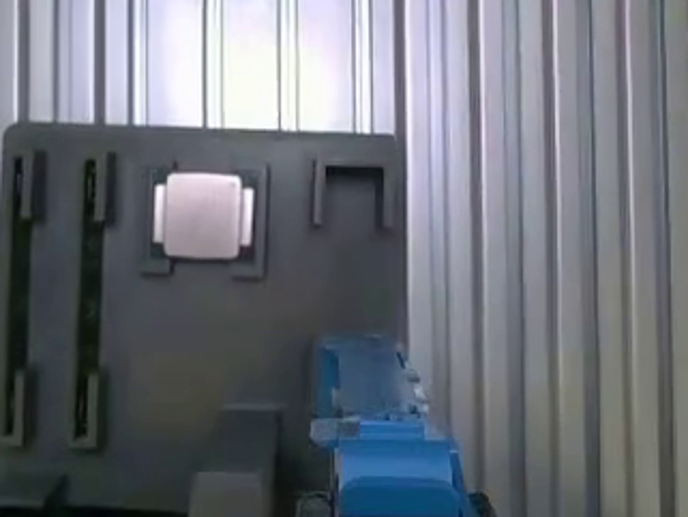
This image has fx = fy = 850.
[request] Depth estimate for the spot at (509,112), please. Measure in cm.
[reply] Estimated at 44.7 centimeters.
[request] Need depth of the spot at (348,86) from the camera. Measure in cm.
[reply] Depth: 43.9 centimeters.
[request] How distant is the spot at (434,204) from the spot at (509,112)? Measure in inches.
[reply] Roughly 2.5 inches in a straight line.
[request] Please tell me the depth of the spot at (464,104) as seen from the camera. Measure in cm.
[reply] It's about 44.2 centimeters away.
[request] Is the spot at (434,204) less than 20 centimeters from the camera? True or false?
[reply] False
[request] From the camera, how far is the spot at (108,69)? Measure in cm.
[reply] Estimated at 43.0 centimeters.
